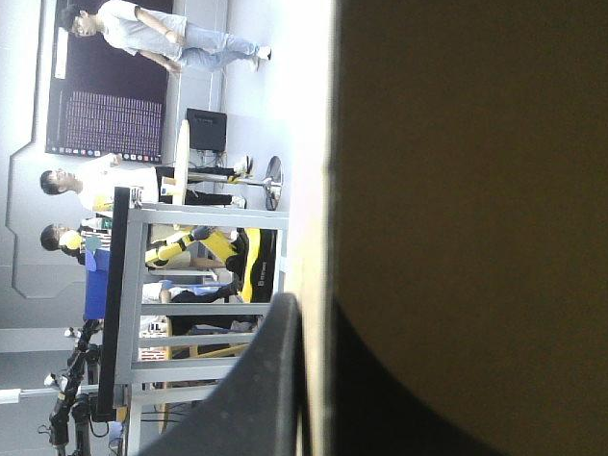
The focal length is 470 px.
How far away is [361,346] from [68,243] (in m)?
4.362

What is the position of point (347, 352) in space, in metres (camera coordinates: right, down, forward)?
(0.008, 0.023, 0.088)

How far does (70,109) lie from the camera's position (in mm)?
5153

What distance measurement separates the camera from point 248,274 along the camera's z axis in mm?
4811

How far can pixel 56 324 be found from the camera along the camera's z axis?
5327 mm

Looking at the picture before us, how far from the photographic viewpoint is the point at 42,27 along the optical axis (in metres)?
5.042

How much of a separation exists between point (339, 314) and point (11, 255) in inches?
232.70

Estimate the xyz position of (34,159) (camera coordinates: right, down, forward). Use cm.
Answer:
(-290.1, -74.4, 511.8)

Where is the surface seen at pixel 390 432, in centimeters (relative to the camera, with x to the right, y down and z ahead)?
(1.1, 2.7, 6.5)

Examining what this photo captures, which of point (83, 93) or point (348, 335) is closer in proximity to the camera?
point (348, 335)

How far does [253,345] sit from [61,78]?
5.897 metres

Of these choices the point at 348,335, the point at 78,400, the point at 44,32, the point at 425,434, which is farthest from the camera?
the point at 44,32

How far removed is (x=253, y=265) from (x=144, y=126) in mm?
2124

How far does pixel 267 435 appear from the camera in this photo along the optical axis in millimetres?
64

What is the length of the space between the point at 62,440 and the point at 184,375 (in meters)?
0.799

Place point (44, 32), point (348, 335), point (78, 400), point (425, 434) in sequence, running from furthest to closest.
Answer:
point (44, 32), point (78, 400), point (348, 335), point (425, 434)

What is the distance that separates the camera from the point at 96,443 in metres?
3.187

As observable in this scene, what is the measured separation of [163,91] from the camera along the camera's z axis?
5475 millimetres

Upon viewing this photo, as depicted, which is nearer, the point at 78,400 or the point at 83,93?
the point at 78,400

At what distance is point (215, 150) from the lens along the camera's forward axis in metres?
5.514

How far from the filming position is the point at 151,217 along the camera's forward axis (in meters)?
1.868

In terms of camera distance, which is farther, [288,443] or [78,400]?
[78,400]

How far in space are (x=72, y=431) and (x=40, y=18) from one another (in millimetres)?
4316
